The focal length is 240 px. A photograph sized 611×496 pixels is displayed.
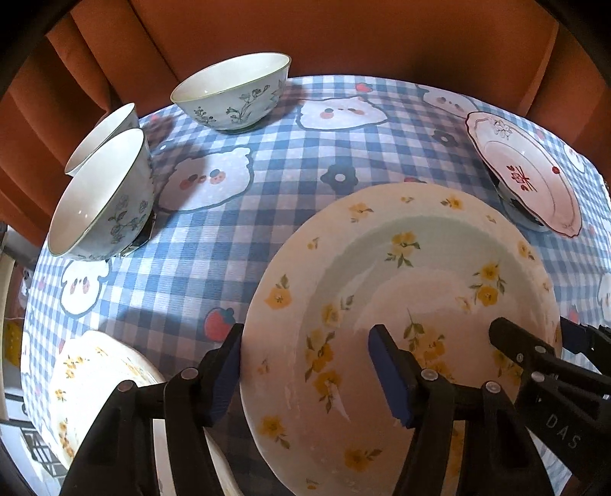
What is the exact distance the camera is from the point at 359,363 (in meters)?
0.118

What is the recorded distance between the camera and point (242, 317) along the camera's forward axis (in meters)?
0.143

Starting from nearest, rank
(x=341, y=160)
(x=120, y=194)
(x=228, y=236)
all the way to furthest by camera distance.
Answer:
(x=120, y=194) → (x=228, y=236) → (x=341, y=160)

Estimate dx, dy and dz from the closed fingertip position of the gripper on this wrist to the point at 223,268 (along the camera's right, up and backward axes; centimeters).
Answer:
(-5.8, 3.4, -2.7)

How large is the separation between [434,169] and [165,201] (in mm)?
255

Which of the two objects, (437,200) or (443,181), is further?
(443,181)

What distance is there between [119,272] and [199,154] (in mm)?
146

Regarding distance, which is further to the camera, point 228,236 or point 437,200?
point 228,236

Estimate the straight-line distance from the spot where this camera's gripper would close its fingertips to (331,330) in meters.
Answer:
0.017

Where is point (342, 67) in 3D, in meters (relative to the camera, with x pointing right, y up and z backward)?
(0.051, 0.288, -0.246)

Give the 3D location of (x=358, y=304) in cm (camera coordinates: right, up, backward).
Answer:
(2.8, -2.1, -12.8)

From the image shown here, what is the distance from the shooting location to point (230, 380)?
85 millimetres

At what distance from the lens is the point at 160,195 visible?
0.195m

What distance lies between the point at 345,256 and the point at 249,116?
168 mm

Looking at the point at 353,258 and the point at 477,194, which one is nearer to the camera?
the point at 353,258

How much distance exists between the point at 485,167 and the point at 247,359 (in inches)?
10.82

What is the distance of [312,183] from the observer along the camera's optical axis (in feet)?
0.591

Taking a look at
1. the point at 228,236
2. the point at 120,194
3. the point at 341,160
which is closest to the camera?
the point at 120,194

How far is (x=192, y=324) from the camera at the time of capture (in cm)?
14.3

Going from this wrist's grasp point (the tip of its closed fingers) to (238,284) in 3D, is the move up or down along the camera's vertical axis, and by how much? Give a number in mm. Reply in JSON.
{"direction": "up", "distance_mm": 23}

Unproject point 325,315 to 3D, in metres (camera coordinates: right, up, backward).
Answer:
(0.009, -0.025, -0.118)

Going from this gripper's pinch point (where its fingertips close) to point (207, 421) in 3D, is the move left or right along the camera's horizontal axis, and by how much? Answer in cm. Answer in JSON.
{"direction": "left", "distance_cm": 3.3}

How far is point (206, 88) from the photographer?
0.637ft

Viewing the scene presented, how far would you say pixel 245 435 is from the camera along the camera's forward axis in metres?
0.113

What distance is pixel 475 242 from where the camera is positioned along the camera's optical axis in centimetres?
12.1

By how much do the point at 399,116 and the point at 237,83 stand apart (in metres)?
0.193

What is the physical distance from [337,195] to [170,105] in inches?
14.21
